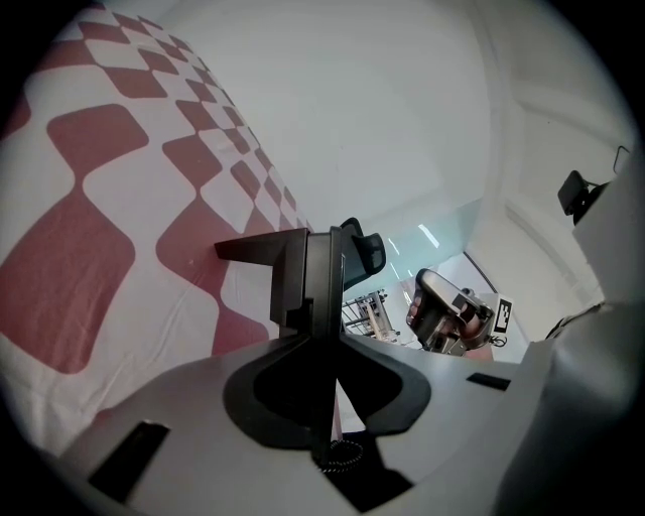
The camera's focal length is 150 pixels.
Measure the straight-line distance from the telephone handset at pixel <299, 269> to the spot at pixel <233, 355>.
1: 0.064 m 2: 0.107 m
Answer:
1
For this image, determine the depth of the spot at pixel <233, 355>.
1: 0.062 m 2: 0.040 m
Answer:
1
Which of these two is further from the camera: the spot at pixel <210, 201>, the telephone handset at pixel <299, 269>?
1: the telephone handset at pixel <299, 269> 2: the spot at pixel <210, 201>
Answer:
2
Say whether the spot at pixel <226, 325> sits closer to the lens than the spot at pixel <304, 144> does.
1: No 2: Yes
Answer:
2
